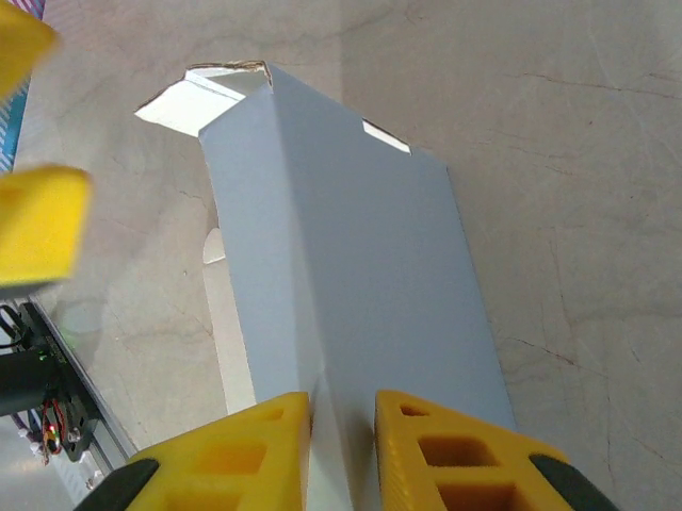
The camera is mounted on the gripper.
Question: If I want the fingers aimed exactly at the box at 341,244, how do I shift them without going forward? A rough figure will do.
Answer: 0 centimeters to the left / 3 centimeters up

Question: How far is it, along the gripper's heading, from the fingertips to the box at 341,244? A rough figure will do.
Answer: about 3 centimeters

